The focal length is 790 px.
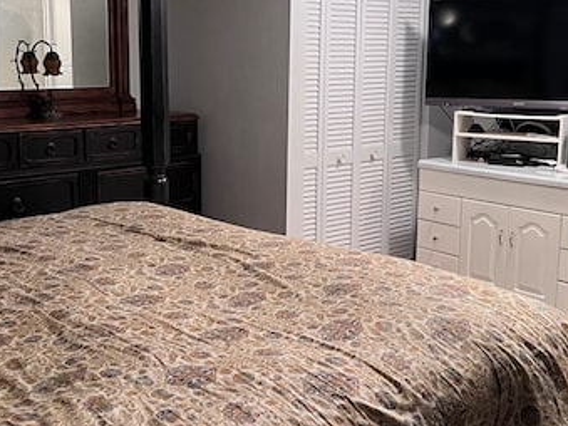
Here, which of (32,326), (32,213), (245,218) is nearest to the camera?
(32,326)

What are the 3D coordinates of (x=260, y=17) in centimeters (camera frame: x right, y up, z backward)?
(-13, 105, -422)

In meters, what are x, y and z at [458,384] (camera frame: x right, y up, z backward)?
(0.33, -0.33, -1.57)

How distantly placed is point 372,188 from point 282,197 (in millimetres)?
956

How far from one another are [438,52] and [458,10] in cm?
27

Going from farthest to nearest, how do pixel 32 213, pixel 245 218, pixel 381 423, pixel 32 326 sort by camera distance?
pixel 245 218, pixel 32 213, pixel 32 326, pixel 381 423

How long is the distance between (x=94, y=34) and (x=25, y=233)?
2253mm

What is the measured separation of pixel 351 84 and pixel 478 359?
3.31 metres

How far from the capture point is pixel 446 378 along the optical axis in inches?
61.8

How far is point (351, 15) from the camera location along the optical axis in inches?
185

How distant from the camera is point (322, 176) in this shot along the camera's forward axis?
471 centimetres

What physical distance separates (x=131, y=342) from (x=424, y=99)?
3.73m

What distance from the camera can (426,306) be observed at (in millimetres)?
1815

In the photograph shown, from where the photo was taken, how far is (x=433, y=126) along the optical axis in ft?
17.5

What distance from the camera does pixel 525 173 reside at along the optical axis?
13.9 feet

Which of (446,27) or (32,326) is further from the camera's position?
(446,27)

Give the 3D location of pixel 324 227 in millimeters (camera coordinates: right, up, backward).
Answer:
(237, -82, -4783)

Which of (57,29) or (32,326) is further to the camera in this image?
(57,29)

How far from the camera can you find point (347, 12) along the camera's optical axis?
4.66 m

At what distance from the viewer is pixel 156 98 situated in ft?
9.51

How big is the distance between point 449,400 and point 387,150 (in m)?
3.67

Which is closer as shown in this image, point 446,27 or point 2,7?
point 2,7

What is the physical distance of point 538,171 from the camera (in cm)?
426
